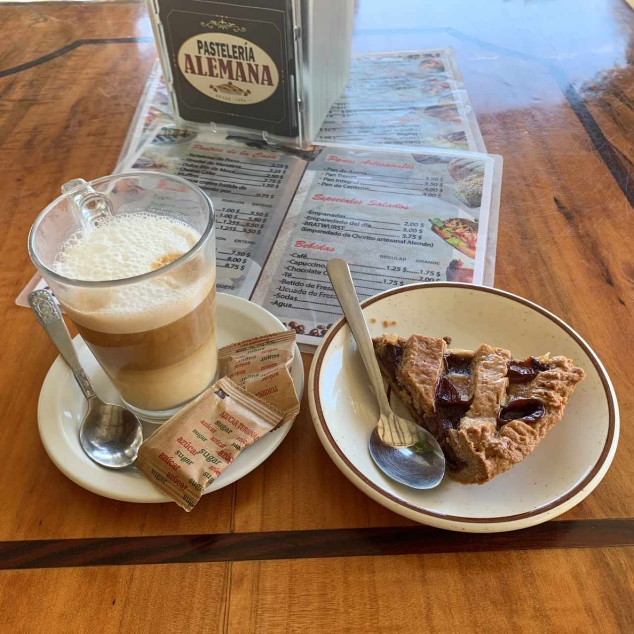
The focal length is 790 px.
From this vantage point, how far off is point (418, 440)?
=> roughly 0.387 meters
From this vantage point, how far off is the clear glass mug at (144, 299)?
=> roughly 0.360 meters
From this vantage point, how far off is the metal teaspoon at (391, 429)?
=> roughly 0.393 meters
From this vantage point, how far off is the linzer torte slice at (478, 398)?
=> roughly 0.391 meters
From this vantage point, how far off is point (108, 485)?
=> roughly 0.365 meters
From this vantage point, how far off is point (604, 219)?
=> roughly 0.534 meters
